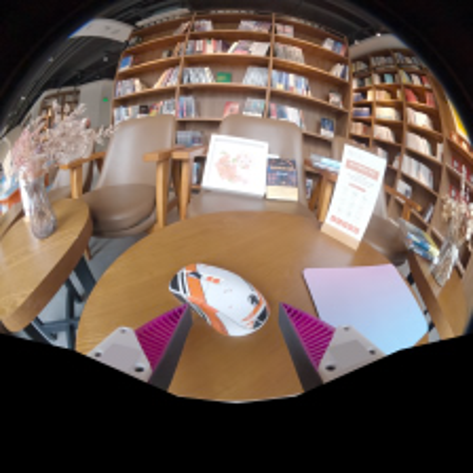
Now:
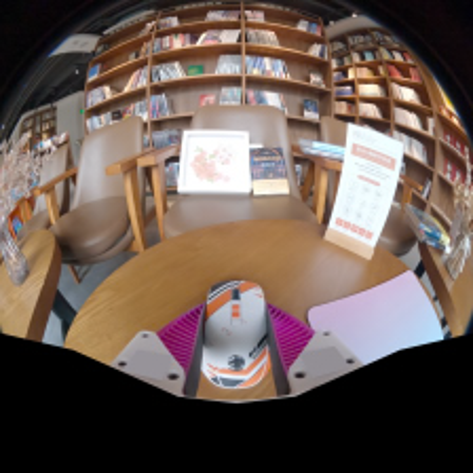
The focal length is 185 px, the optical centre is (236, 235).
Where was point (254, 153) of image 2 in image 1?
[271, 162]
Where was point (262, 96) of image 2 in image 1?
[283, 110]
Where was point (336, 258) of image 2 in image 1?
[328, 244]
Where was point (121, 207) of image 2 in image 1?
[147, 193]
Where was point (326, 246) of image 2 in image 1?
[321, 236]
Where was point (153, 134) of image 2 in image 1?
[177, 132]
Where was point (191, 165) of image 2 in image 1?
[215, 165]
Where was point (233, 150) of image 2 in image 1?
[253, 158]
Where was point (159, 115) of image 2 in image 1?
[185, 115]
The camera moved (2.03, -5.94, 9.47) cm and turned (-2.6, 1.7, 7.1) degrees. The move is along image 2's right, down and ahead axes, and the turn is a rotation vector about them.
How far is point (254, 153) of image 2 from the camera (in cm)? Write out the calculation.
Match in image 1: (271, 162)
Lens distortion: too large to triangulate
Depth by eye ≈ 70.8 cm
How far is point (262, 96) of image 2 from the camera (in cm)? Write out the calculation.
Match in image 1: (283, 110)
Lens distortion: too large to triangulate
Depth by eye ≈ 124.3 cm
